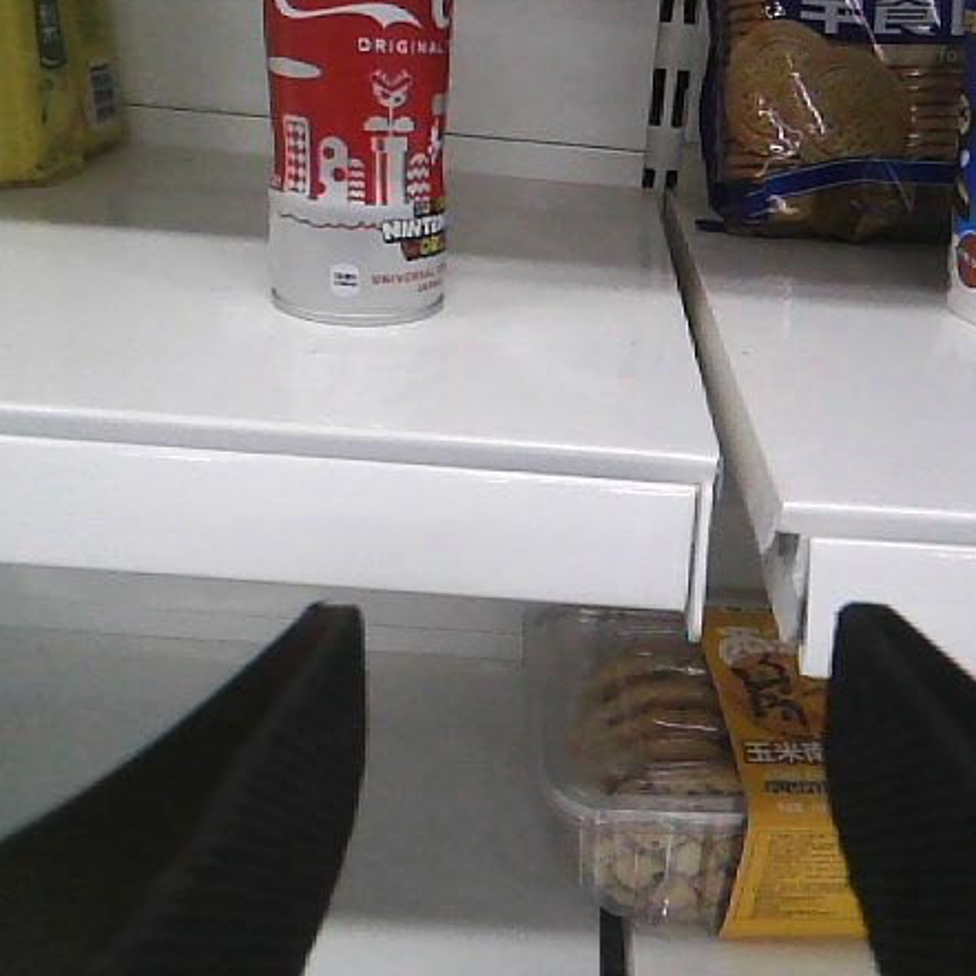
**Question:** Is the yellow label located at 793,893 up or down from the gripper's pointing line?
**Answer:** Down

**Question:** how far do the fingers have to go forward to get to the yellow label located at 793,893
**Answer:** 26 centimetres

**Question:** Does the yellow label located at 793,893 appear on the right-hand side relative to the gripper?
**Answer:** Yep

